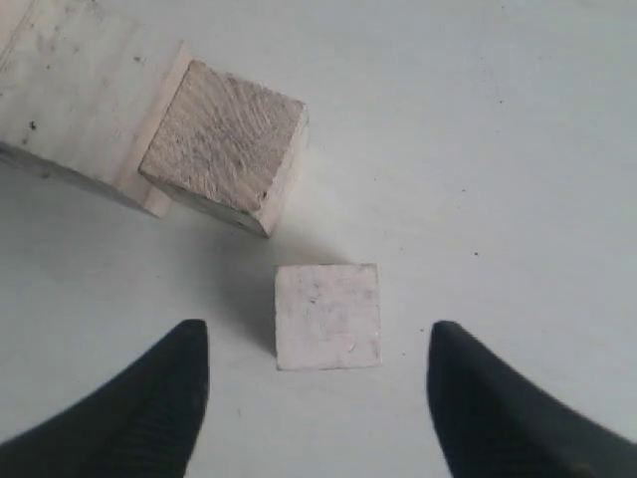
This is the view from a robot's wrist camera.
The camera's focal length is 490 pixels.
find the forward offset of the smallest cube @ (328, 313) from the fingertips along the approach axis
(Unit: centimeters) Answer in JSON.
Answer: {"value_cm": 5.5}
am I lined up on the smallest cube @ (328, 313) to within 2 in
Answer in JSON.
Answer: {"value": true}
